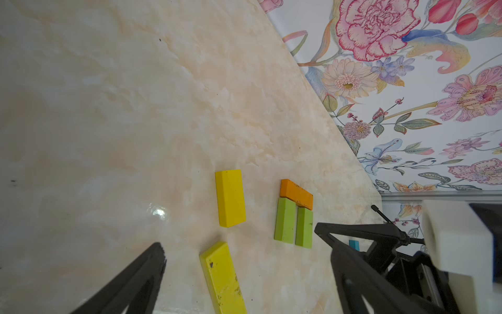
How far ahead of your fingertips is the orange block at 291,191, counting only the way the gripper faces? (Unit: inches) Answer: 6.9
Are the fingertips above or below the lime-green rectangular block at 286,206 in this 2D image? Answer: below
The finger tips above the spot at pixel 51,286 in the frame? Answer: yes
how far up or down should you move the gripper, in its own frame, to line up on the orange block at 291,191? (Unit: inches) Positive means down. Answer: 3.9
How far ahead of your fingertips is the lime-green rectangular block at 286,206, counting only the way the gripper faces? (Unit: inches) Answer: 5.9
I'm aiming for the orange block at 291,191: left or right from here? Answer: right
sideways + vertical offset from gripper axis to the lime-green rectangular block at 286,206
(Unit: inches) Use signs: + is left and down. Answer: (-2.4, 4.2)
